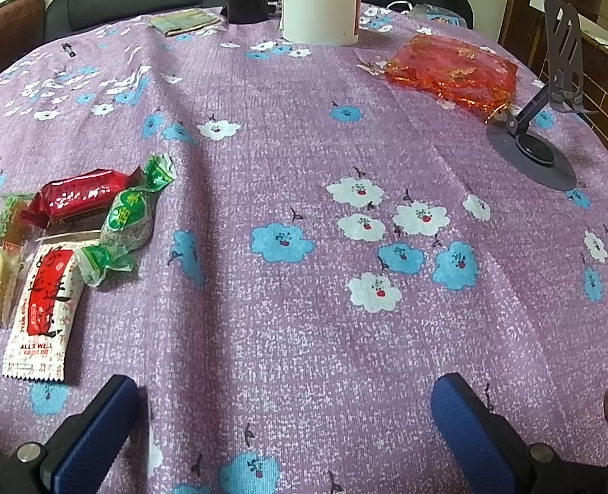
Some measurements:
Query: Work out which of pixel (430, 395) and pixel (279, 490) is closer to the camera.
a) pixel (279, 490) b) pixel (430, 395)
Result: a
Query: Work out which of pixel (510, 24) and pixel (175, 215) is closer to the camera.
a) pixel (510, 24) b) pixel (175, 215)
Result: b
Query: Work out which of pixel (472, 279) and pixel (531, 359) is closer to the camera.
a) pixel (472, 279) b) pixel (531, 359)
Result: b
